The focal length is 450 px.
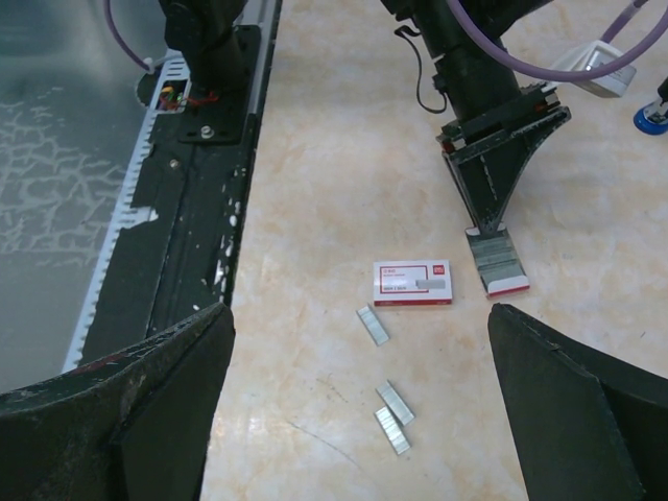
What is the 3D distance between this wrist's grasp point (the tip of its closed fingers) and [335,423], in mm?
240

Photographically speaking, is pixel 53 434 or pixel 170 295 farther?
pixel 170 295

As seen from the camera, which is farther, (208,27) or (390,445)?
(208,27)

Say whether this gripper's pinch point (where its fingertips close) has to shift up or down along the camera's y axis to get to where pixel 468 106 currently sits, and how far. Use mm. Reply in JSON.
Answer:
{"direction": "up", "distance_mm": 138}

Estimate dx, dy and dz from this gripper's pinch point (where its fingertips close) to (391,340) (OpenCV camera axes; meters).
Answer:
(0.041, 0.056, 0.236)

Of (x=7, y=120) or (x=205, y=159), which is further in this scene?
(x=7, y=120)

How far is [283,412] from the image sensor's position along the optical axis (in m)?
0.37

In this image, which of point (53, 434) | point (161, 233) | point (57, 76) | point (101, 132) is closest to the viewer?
point (53, 434)

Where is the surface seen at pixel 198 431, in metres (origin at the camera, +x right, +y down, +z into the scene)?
(-0.036, 0.048, 0.123)

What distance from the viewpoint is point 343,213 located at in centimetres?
45.4

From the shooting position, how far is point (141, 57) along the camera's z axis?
59.8 cm

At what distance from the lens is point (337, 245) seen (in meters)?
0.44

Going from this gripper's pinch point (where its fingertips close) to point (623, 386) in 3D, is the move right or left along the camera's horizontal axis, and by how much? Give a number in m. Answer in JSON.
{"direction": "right", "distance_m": 0.042}

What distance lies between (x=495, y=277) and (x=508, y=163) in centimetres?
10.0

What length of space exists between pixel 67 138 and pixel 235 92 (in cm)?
19.4

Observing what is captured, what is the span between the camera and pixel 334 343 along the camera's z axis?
0.39 metres

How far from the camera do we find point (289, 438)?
0.36 meters

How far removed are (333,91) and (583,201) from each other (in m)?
0.31

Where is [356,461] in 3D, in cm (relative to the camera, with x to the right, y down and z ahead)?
(1.8, 16.2, 34.3)

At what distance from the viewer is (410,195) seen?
1.494ft

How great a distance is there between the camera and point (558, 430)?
0.302ft

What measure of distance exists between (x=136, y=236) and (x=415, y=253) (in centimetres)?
27.3

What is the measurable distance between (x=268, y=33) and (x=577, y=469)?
24.70 inches

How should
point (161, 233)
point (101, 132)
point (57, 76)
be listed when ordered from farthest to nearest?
point (57, 76) > point (101, 132) > point (161, 233)

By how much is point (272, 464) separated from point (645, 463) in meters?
0.33

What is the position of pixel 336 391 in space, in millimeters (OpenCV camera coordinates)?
(3, 116, 370)

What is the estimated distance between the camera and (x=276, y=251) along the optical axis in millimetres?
441
